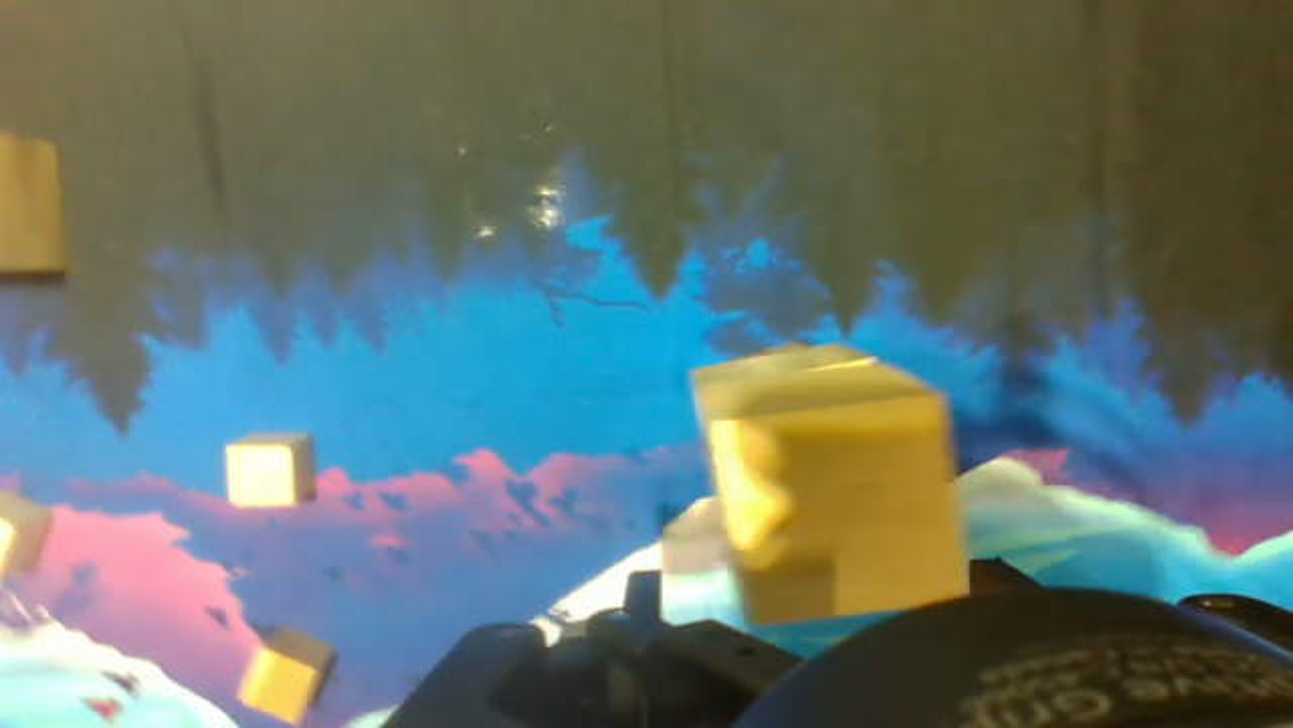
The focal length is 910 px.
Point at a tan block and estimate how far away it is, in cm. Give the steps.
Position in the image: (25, 516)
Edge pixels: (26, 500), (26, 571)
Apparent size = 571 − 500 = 71 px
Real size ≈ 3.6 cm
Depth = focal length × real size / apparent size = 910 × 3.6 / 71 = 46.1 cm
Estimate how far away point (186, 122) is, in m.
0.452
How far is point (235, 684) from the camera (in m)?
0.479
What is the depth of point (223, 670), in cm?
47.8
